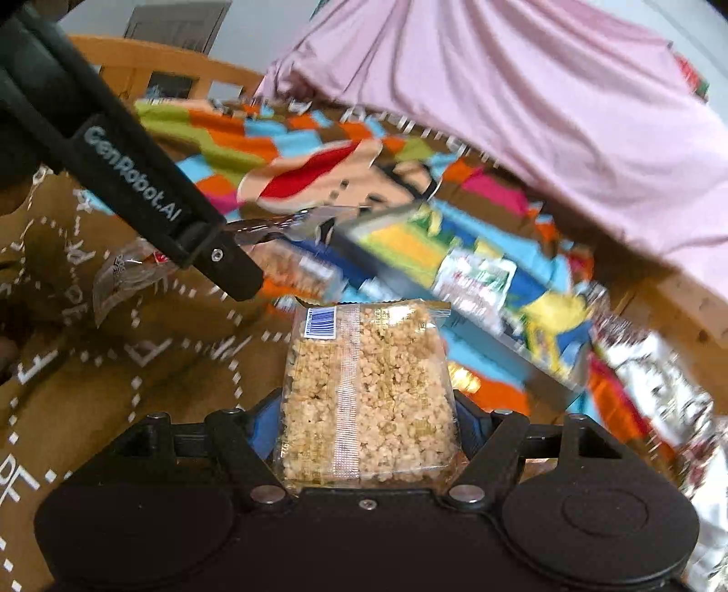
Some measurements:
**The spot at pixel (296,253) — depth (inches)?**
12.8

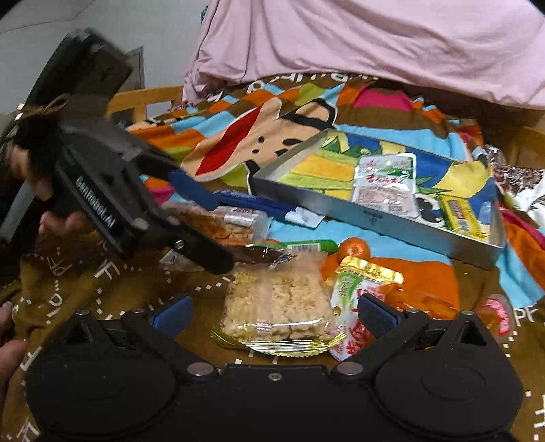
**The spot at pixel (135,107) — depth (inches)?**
24.9

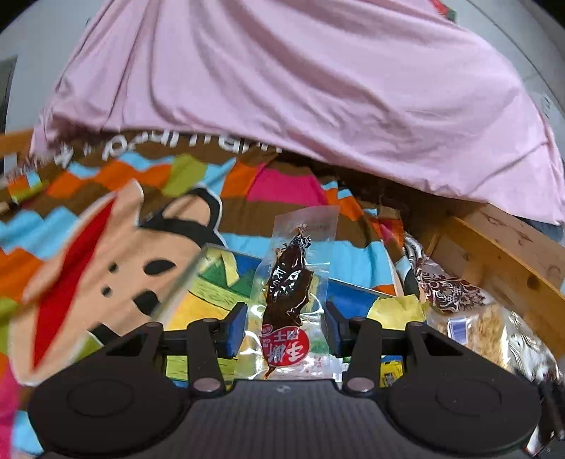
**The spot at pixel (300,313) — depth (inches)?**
5.7

